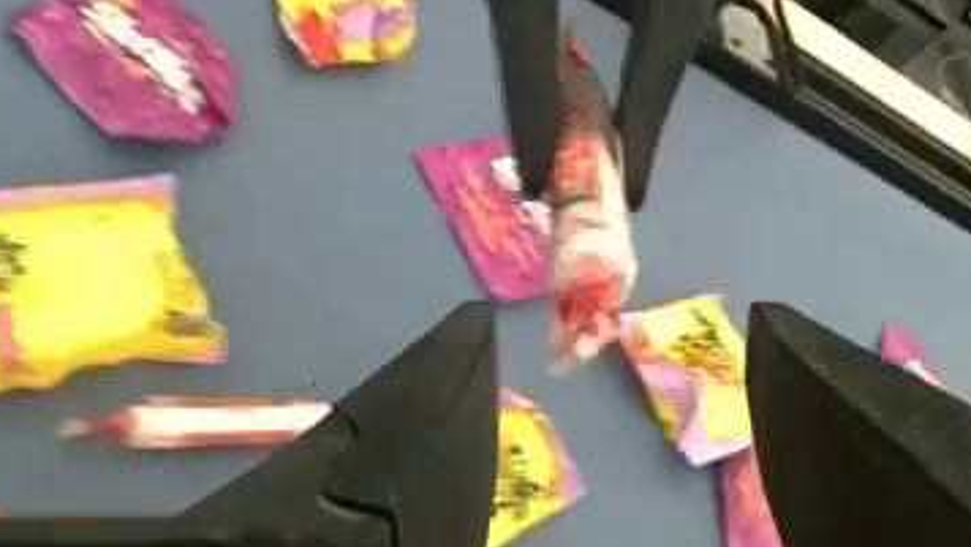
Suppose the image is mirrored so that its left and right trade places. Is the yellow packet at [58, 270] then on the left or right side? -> right
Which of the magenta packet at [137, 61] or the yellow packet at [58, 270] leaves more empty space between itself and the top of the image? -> the yellow packet
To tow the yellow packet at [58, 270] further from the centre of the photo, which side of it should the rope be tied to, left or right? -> left
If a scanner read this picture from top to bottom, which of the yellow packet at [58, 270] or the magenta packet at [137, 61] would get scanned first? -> the magenta packet
